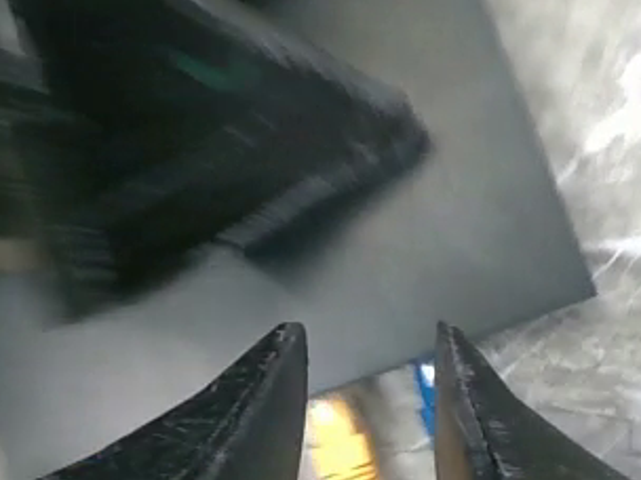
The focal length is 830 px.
The surface at (x=249, y=472) is how far from the camera? Round it.
=> 11 centimeters
Of the surface at (x=633, y=382) and the surface at (x=332, y=104), which is a longer way from the camera?
=> The surface at (x=633, y=382)
Please report the distance between the lens and the surface at (x=504, y=306). Round it.
=> 20 centimeters
Which one is more distant from the lens: the surface at (x=526, y=354) or the surface at (x=340, y=83)?
=> The surface at (x=526, y=354)
What distance is there between the surface at (x=504, y=306) and the surface at (x=526, y=354)? Round it.
=> 3 centimeters
Give the depth of the surface at (x=336, y=108) relative to the camera. Round it.
=> 17 centimeters
